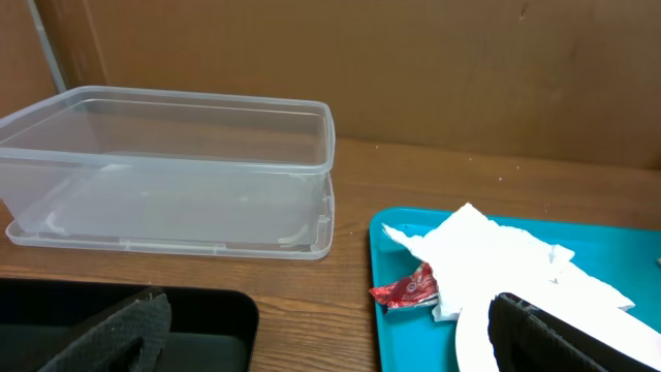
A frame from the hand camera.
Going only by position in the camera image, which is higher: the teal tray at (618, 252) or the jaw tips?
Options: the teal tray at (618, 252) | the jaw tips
the teal tray at (618, 252)
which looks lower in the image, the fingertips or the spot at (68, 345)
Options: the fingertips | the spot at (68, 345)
the spot at (68, 345)
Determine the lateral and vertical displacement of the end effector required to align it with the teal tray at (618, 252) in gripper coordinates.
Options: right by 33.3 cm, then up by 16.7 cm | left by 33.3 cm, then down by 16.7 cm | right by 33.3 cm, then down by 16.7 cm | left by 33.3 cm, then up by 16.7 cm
right by 33.3 cm, then down by 16.7 cm
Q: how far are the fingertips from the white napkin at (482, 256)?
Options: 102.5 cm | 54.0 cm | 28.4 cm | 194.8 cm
28.4 cm
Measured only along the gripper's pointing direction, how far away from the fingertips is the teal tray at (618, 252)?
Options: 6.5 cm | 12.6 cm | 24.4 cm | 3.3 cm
24.4 cm
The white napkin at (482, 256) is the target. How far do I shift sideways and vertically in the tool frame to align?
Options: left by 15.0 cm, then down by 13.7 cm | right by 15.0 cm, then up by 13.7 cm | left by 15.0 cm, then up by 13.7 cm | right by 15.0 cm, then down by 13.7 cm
right by 15.0 cm, then down by 13.7 cm
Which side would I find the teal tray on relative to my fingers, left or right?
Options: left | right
right
